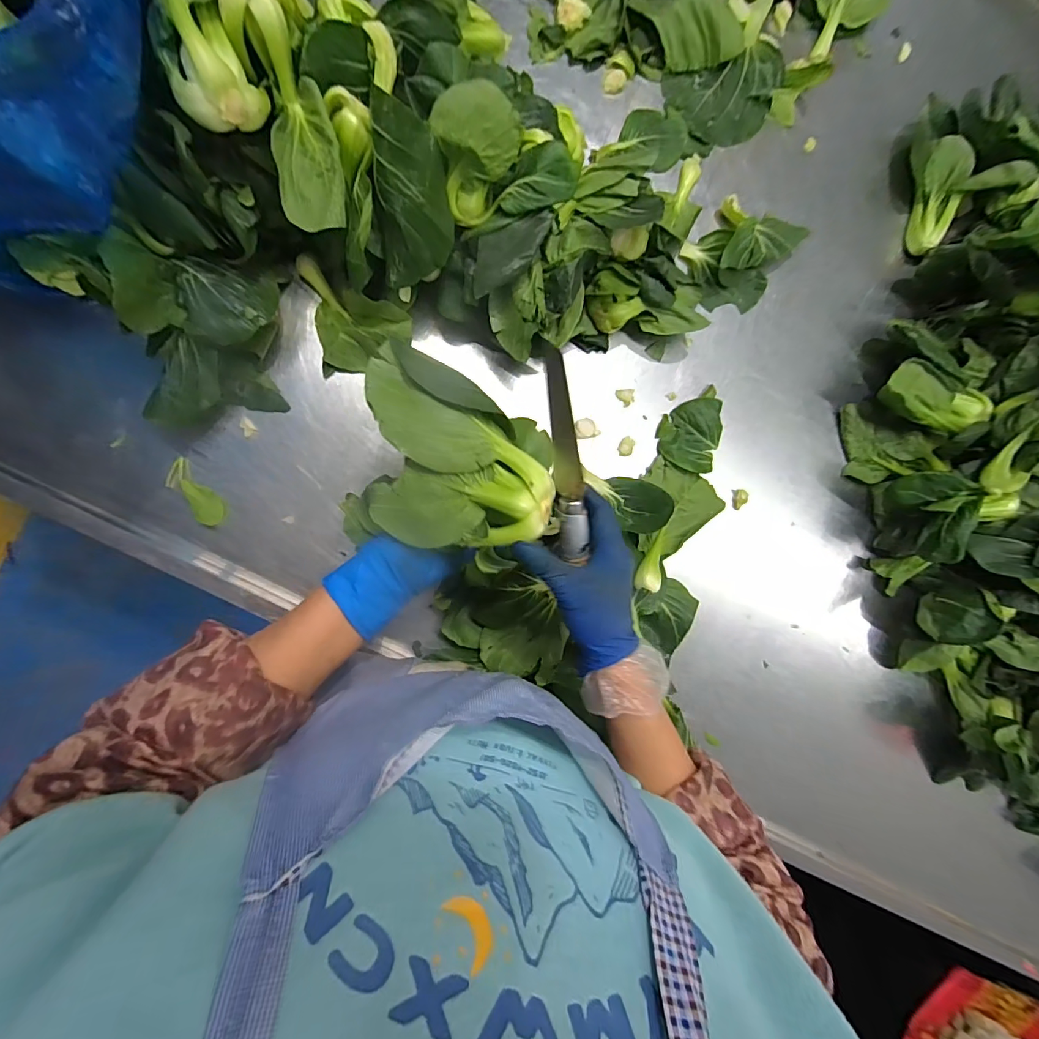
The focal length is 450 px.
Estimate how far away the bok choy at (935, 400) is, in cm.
49.1
